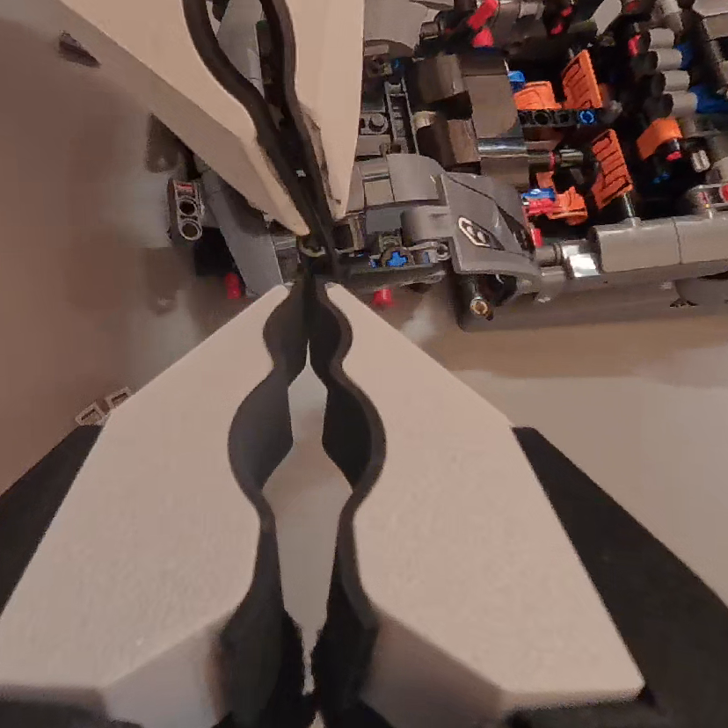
Q1. Find the distance between the lego car at pixel (651, 156) and the camera. Give it in inches.
A1. Approximately 8.6 inches

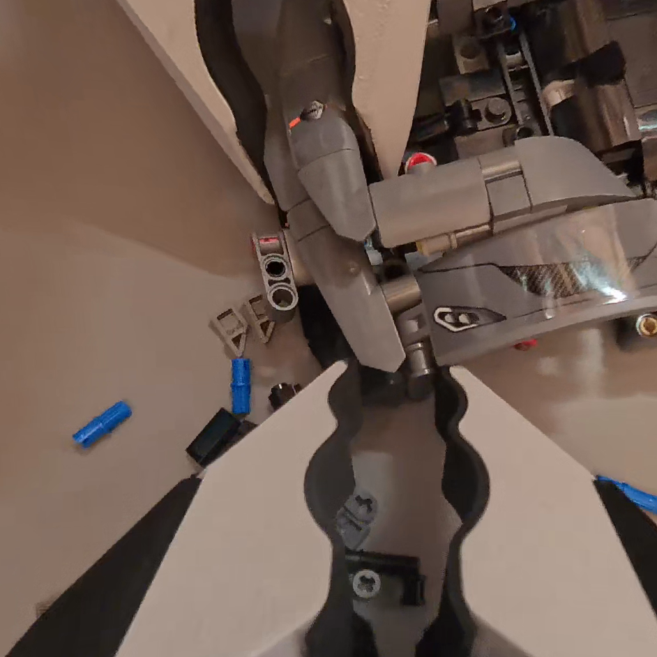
Q2. Find the distance between the grey panel at pixel (329, 159) and the camera. Give it in inches.
A2. Approximately 5.2 inches

